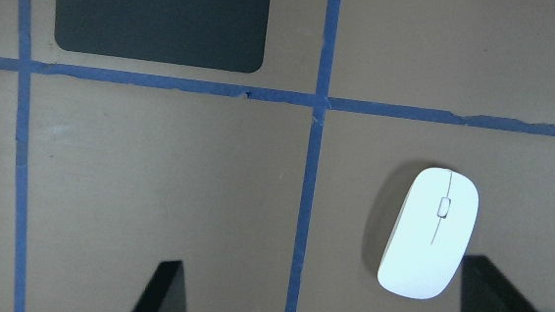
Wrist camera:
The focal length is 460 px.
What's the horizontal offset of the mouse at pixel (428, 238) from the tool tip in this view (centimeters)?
Probably 9.9cm right.

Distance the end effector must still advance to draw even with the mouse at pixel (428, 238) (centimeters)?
Close to 19.0cm.

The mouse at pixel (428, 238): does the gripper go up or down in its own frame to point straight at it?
It's down.

